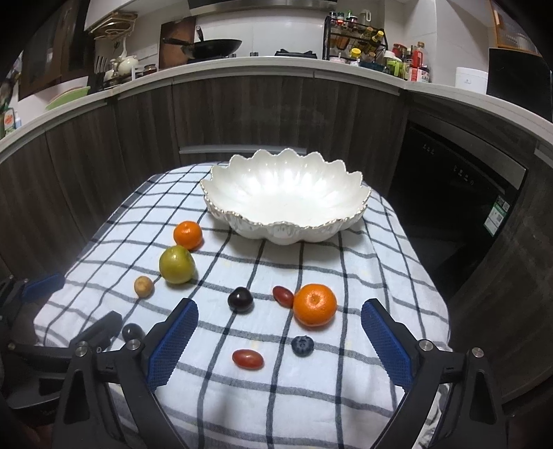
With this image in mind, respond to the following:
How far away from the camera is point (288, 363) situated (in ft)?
0.603

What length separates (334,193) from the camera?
40.0 centimetres

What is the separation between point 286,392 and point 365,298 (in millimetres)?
145

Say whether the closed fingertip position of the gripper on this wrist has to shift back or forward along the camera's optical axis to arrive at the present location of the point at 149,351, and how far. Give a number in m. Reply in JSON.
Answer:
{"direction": "back", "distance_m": 0.066}

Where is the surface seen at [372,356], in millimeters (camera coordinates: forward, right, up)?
(181, 96, -122)

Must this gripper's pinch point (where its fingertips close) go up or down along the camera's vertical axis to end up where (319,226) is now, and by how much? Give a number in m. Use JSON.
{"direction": "up", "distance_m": 0.051}

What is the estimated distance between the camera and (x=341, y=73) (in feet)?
1.962

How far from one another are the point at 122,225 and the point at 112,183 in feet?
2.580

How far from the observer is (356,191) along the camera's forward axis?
35.4cm

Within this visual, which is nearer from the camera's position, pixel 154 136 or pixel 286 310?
pixel 286 310

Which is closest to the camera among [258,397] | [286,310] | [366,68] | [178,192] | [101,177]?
[258,397]

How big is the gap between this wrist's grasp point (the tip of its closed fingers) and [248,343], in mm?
105

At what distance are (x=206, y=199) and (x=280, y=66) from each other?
67.7 centimetres

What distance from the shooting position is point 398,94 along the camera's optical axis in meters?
0.610

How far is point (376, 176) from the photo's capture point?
0.870 metres

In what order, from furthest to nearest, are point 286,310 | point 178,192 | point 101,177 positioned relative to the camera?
point 101,177 → point 178,192 → point 286,310

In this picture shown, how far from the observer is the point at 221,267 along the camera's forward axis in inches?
10.99

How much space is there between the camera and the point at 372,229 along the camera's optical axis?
347 mm

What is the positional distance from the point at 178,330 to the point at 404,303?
0.254m

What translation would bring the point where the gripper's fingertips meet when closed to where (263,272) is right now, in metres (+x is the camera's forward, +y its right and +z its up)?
(0.148, -0.023, -0.008)

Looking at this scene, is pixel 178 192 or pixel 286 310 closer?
pixel 286 310

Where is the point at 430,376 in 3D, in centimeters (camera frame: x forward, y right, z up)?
(4.7, 5.1, -4.7)

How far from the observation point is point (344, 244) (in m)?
0.318

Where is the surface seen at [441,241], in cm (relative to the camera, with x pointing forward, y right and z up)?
(50.7, 48.2, -0.9)

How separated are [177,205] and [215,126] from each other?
566 millimetres

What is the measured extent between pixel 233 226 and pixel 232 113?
685 millimetres

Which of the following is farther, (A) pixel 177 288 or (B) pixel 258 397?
(A) pixel 177 288
